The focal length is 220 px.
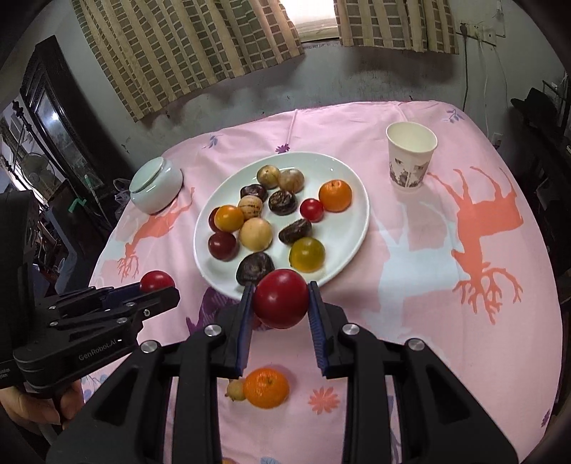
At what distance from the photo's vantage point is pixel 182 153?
1.824 feet

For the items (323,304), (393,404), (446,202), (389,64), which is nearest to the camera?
(323,304)

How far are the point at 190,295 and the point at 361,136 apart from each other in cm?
40.1

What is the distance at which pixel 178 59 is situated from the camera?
2.168 ft

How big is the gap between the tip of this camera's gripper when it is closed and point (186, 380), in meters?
0.086

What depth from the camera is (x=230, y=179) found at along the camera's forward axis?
1.218 feet

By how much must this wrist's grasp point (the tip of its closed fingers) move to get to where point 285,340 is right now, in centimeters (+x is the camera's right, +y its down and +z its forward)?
(0.2, 8.5, 9.9)

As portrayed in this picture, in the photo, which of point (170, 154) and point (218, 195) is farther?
point (170, 154)

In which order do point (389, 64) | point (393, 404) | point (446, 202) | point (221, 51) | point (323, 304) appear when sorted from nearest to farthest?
point (323, 304)
point (393, 404)
point (446, 202)
point (221, 51)
point (389, 64)

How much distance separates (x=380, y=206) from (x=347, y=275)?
11.1cm

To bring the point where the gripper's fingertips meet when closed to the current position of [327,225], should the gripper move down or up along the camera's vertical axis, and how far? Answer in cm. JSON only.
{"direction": "up", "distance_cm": 4.8}

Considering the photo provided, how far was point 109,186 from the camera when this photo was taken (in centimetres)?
111.7

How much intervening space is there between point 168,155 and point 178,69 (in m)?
0.513

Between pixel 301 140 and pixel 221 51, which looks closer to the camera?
pixel 301 140

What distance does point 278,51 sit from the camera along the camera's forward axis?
597 millimetres

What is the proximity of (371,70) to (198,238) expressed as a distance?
920mm

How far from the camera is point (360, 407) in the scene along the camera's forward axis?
4.1 cm

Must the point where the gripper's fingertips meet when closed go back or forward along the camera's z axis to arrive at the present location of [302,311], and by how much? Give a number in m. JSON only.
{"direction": "back", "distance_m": 0.023}

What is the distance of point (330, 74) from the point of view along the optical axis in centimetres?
72.9

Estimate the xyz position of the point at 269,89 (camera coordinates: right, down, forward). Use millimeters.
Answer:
(-58, -642, 825)

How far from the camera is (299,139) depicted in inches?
16.32

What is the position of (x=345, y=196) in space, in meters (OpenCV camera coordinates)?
(0.082, -0.049, 0.276)

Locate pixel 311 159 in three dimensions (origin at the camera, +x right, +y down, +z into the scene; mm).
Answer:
(47, -120, 343)

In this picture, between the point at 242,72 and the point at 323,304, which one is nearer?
the point at 323,304

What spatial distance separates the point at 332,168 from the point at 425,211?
15.3cm

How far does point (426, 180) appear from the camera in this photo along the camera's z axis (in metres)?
0.277

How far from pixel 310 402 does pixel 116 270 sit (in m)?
0.463
